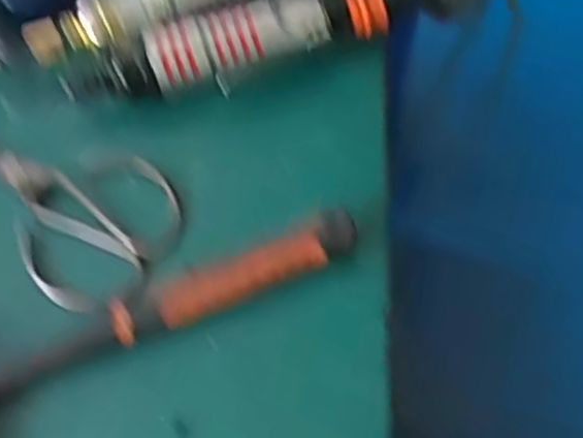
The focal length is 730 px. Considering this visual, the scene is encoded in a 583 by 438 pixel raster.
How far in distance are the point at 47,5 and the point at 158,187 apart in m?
0.173

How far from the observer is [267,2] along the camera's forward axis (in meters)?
0.475

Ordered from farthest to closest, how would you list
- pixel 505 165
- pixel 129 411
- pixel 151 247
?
pixel 505 165 → pixel 151 247 → pixel 129 411

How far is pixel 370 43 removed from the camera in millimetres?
499

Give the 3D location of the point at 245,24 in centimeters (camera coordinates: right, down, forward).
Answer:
(-3.0, -12.6, 47.1)

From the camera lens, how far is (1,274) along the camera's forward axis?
0.442 metres

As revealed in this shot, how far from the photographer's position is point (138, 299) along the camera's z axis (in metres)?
0.412

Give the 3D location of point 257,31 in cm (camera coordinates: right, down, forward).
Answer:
(-2.2, -12.2, 47.3)

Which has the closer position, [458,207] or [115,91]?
[115,91]

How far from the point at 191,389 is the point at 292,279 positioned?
3.30 inches

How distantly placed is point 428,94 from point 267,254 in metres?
0.669

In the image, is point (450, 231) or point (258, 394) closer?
point (258, 394)

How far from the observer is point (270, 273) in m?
0.413

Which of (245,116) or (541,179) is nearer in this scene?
(245,116)

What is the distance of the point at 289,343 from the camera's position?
1.352ft

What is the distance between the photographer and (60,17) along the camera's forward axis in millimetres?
498

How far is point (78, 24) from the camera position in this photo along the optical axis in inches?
19.57

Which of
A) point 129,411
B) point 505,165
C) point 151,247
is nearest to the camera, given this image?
point 129,411

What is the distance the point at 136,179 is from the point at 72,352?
0.118m

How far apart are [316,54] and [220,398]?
22.6cm

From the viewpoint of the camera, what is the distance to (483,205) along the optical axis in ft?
3.876

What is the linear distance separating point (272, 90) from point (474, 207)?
792 millimetres

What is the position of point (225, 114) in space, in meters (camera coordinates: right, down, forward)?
(-0.044, -0.069, 0.480)
